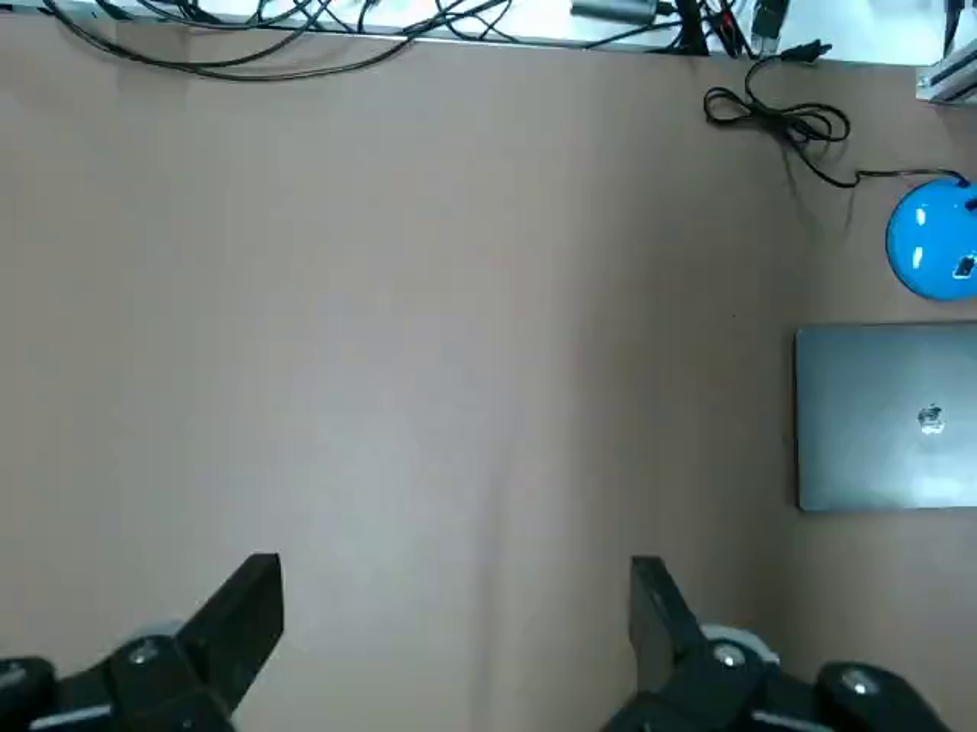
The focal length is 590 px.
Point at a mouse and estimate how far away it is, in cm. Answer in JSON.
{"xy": [931, 237], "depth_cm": 66.9}
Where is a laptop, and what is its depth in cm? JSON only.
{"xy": [887, 392], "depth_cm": 67.6}
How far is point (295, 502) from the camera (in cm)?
67.3
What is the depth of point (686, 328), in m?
0.678
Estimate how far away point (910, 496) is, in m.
0.676
